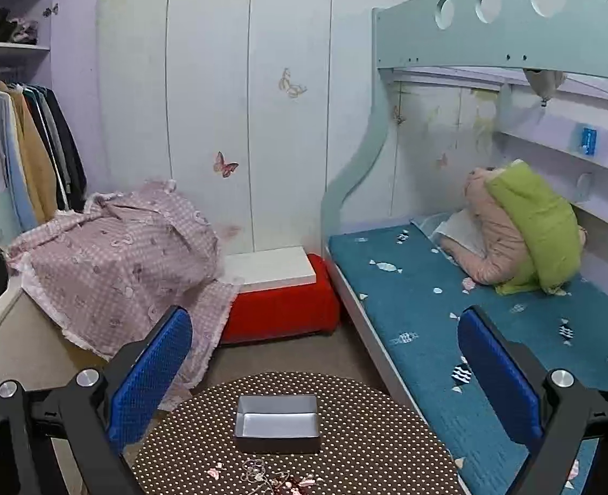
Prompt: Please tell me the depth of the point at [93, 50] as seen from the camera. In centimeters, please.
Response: Maybe 111.7 cm.

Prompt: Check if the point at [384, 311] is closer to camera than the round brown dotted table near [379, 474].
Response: no

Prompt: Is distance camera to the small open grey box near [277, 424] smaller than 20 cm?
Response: no

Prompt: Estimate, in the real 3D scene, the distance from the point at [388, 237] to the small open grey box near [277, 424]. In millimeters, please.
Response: Close to 1389 mm.

